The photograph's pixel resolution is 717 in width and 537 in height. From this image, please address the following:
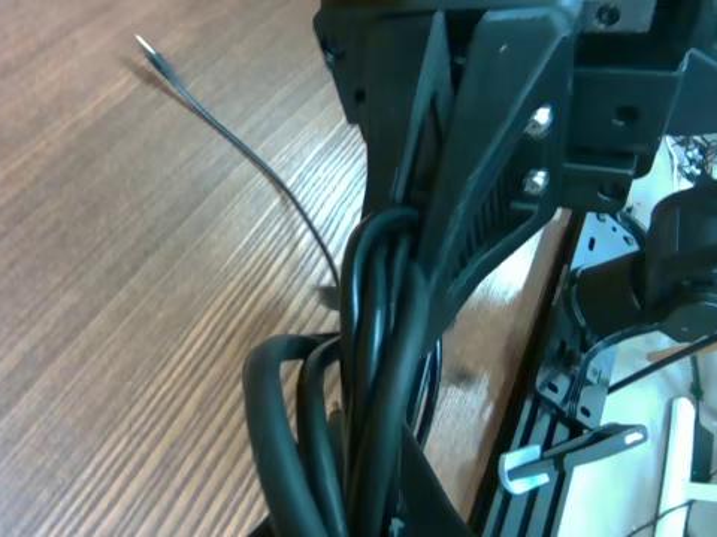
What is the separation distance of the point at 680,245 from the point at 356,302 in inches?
11.10

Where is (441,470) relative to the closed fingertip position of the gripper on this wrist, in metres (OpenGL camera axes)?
(0.056, -0.106, -0.236)

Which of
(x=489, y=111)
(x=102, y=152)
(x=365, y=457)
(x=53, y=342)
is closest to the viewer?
(x=365, y=457)

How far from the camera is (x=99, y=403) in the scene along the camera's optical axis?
0.263 m

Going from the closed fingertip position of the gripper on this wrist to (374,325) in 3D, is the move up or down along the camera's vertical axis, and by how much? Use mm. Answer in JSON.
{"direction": "up", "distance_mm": 23}

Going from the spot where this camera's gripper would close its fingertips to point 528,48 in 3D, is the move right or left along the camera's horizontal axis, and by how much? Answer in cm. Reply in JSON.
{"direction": "right", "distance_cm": 3.6}

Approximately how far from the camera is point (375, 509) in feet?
0.268

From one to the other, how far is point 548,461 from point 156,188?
0.324 meters

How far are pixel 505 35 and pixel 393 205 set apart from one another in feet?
0.150

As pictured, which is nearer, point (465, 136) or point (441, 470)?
point (465, 136)

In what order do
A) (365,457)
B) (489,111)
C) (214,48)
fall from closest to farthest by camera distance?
(365,457) → (489,111) → (214,48)

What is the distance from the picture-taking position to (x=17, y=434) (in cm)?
24.5

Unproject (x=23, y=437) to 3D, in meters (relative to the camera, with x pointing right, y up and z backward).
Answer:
(-0.169, -0.085, -0.246)

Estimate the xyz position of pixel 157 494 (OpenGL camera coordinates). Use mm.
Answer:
(-108, -122, -261)

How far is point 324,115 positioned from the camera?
0.383m

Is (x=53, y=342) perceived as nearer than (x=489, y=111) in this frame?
No

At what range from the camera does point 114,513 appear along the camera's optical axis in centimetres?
25.1

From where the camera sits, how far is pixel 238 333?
0.304m

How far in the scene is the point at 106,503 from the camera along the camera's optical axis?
0.824 ft

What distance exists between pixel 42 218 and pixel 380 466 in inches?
10.90

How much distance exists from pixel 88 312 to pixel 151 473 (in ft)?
0.314

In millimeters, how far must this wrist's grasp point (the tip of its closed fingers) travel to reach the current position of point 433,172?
61

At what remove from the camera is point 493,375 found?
1.224 feet

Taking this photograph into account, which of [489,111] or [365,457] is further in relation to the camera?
[489,111]

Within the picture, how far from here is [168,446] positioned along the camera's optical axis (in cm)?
27.0

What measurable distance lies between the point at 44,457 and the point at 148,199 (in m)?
0.154

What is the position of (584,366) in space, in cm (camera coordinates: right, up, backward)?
(17.7, -7.6, -37.2)
